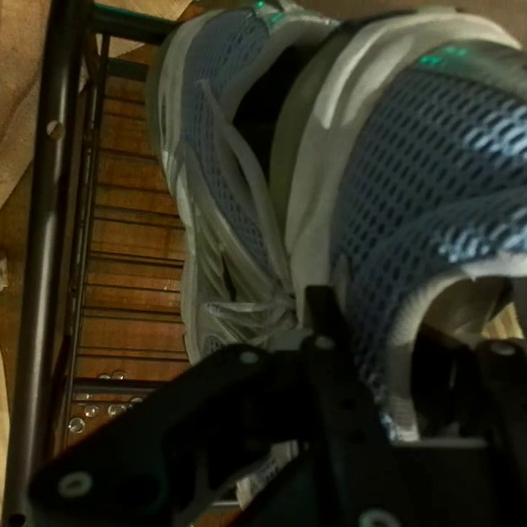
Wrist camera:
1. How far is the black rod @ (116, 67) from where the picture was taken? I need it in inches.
Maybe 17.9 inches.
